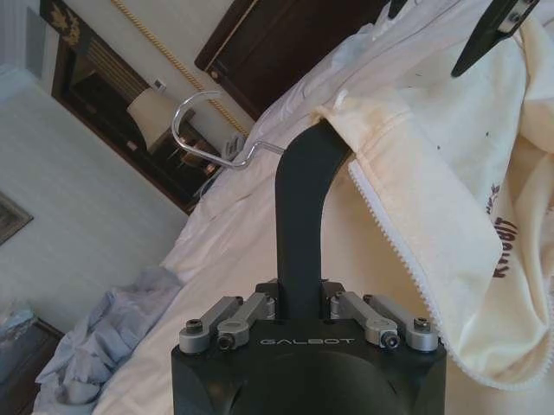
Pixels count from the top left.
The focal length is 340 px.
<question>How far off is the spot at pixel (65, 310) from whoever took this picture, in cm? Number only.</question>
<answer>280.8</answer>
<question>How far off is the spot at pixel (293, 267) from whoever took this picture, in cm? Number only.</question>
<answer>20.3</answer>
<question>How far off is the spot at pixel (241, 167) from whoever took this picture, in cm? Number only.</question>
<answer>113.2</answer>
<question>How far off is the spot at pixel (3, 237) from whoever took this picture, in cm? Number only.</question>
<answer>268.9</answer>
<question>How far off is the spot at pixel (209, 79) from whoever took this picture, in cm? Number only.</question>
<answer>223.5</answer>
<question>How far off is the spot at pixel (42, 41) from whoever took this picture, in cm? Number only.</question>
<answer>268.6</answer>
